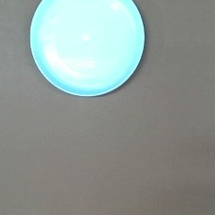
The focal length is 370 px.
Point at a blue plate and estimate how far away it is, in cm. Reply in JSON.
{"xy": [87, 37], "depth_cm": 60.6}
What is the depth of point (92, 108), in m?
0.627
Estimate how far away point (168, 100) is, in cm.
62.1
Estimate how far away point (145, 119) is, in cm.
62.7
